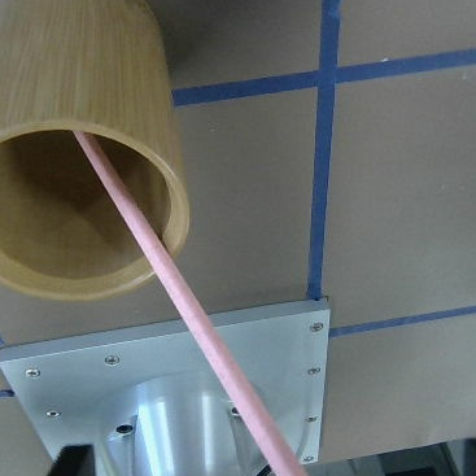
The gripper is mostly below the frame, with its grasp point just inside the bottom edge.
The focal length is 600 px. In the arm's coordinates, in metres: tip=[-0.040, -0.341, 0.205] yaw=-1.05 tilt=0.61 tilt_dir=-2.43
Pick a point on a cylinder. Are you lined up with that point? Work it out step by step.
Cylinder: at (77, 55)
Spot straight below the gripper: (194, 85)
Gap right in the image: about -0.048 m
Gap up in the image: about 0.055 m
Image right, in the arm's axes = (cos(yaw), sin(yaw)) = (cos(-1.05), sin(-1.05)) = (0.498, -0.867)
Image up, in the arm's axes = (-sin(yaw), cos(yaw)) = (0.867, 0.498)
Move = gap right * image right + gap up * image up = -0.048 * (0.498, -0.867) + 0.055 * (0.867, 0.498) = (0.024, 0.069) m
Target = tip + move = (-0.040, -0.341) + (0.024, 0.069) = (-0.016, -0.272) m
Length of the move = sqrt(0.024^2 + 0.069^2) = 0.073 m
Lined up (within 0.02 m)? 0.073 >= 0.02, so no
